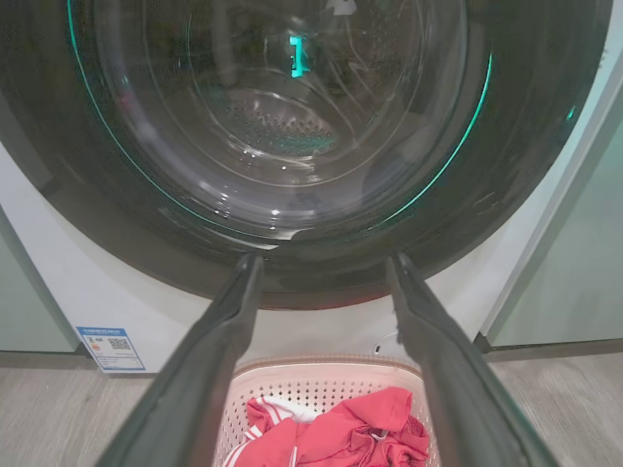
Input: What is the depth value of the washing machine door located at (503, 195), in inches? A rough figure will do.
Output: I'd estimate 11 in.
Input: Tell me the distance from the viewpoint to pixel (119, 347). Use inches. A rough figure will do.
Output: 20 in.
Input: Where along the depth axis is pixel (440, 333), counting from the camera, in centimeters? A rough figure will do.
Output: Estimated at 8 cm.
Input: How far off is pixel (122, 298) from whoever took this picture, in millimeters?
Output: Looks like 432 mm.
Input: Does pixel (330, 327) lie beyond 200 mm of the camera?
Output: Yes
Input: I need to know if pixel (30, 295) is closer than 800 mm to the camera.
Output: Yes
